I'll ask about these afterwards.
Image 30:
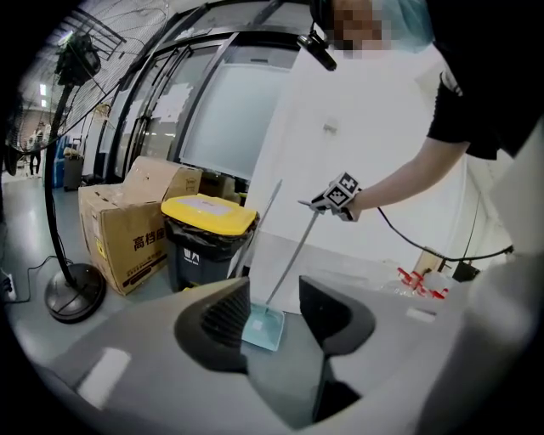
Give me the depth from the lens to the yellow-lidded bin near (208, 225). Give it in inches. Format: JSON {"result_in": 16.8}
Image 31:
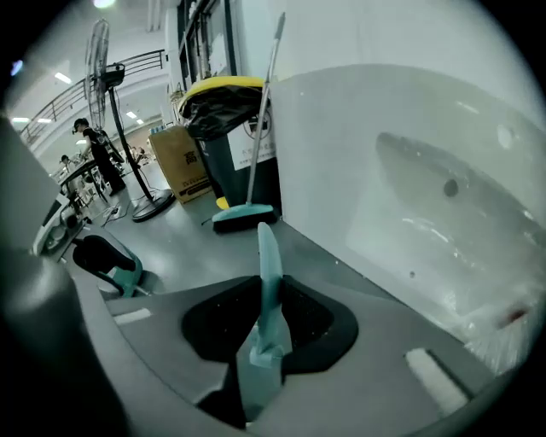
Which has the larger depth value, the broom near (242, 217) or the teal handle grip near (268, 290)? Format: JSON {"result": "broom"}
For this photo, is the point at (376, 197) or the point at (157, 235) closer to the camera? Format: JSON {"result": "point at (376, 197)"}
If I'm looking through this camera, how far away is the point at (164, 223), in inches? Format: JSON {"result_in": 26.4}
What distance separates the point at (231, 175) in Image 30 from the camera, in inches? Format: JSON {"result_in": 44.5}
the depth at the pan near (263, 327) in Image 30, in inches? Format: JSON {"result_in": 23.0}
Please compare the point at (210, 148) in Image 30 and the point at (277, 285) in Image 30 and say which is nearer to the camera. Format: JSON {"result": "point at (277, 285) in Image 30"}
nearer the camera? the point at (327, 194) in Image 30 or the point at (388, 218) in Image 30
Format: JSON {"result": "point at (327, 194) in Image 30"}
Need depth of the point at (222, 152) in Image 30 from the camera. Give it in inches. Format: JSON {"result_in": 43.1}
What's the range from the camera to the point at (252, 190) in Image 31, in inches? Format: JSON {"result_in": 19.9}
